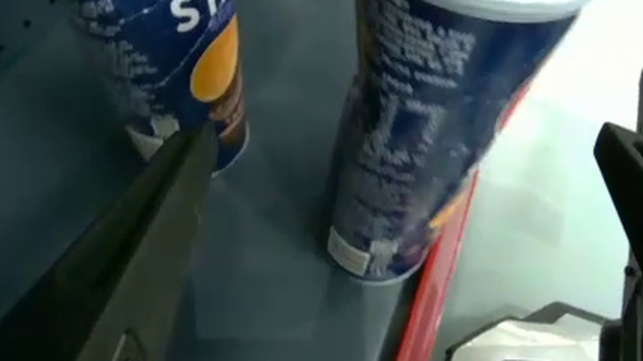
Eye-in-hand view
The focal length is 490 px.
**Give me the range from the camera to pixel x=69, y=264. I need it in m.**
Roughly 0.084 m from the viewpoint.

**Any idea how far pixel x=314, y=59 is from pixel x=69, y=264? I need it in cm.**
They're about 29.5 cm apart.

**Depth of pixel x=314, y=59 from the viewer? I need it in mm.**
It's roughly 358 mm from the lens.

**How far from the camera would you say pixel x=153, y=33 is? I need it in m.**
I'd say 0.201 m.

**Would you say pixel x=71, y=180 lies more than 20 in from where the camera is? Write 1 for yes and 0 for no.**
0

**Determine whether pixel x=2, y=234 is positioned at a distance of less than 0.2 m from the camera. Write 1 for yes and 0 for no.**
0

